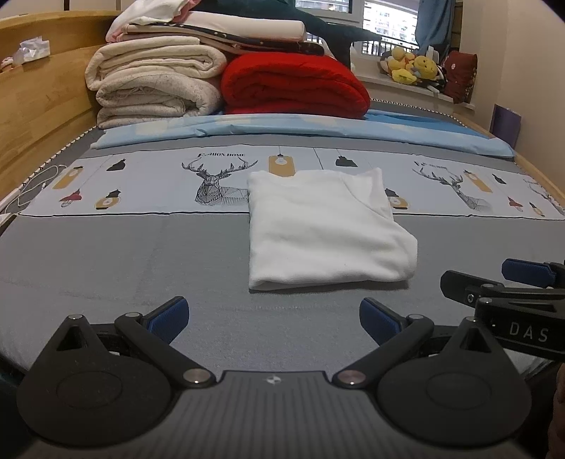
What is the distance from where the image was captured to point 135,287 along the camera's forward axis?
0.336 m

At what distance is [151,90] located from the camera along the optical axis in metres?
0.842

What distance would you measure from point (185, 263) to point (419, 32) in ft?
7.929

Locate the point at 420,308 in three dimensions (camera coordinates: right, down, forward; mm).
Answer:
(201, 101, 317)

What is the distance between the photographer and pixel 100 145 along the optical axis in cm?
75.7

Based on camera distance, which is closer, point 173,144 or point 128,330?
point 128,330

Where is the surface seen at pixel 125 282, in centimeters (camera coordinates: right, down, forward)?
(-22.2, 7.0, 34.0)

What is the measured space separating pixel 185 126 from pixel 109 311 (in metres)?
0.720

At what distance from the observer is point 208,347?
0.910 feet

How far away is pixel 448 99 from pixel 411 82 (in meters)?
0.313

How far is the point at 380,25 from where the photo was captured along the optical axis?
1672 mm

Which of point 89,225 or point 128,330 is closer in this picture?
point 128,330

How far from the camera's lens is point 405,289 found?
1.124ft

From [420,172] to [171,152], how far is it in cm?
71.8

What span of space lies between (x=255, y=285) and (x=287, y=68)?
32.52 inches

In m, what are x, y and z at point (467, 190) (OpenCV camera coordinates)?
(0.541, -0.127, 0.591)

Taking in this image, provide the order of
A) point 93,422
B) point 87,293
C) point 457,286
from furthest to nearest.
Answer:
point 87,293 > point 457,286 > point 93,422

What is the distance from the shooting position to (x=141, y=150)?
719 mm

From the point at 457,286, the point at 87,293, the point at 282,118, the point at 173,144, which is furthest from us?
the point at 282,118

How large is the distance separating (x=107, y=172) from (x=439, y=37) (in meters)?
2.451

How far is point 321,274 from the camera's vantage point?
1.094 ft

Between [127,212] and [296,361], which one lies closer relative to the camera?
[296,361]

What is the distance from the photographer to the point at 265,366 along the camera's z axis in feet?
0.861
